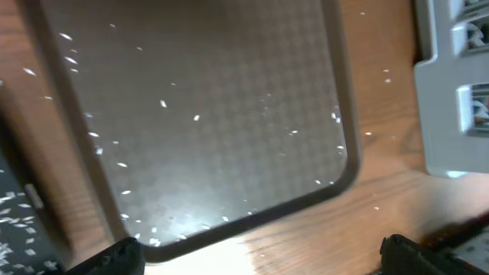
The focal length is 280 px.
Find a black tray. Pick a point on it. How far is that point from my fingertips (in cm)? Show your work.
Where the fingertips would meet: pixel (257, 251), depth ≈ 9.5 cm
Black tray: pixel (202, 84), depth ≈ 28.9 cm
Forward = object depth - fingertip depth = 28.9 - 9.5 = 19.4 cm
Right of the fingertips ≈ -6.0 cm
Down from the fingertips ≈ -10.6 cm
Straight-line distance = √(forward² + right² + down²) = √(19.4² + (-6.0)² + (-10.6)²) = 22.9 cm
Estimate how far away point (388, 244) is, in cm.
8.7
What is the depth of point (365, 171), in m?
0.377
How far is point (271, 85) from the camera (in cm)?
31.4
